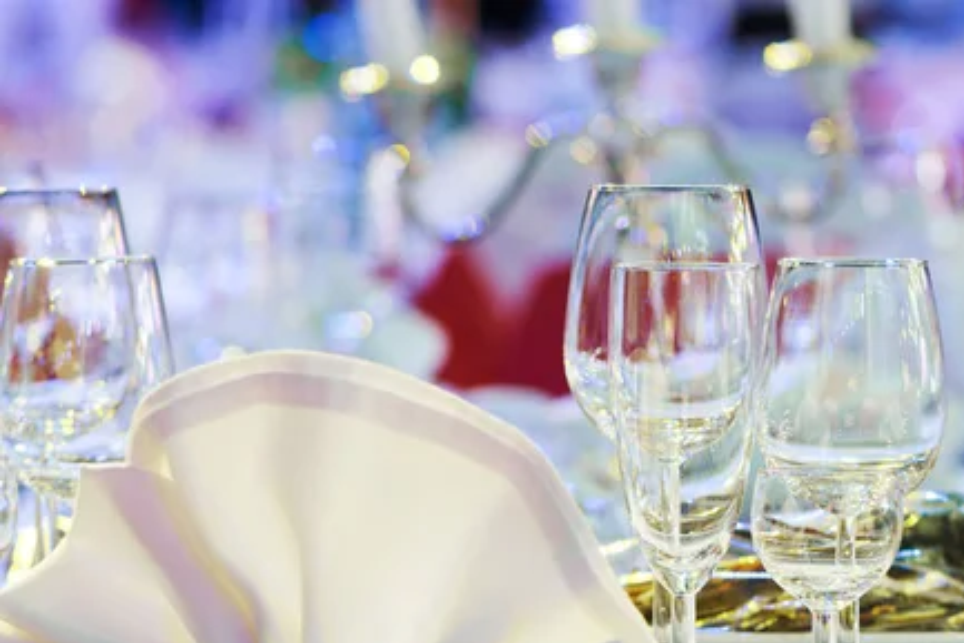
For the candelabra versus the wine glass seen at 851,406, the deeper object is the candelabra.
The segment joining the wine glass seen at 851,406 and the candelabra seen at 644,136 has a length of 0.98 meters.
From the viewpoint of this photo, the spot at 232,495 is 1.46 meters away.
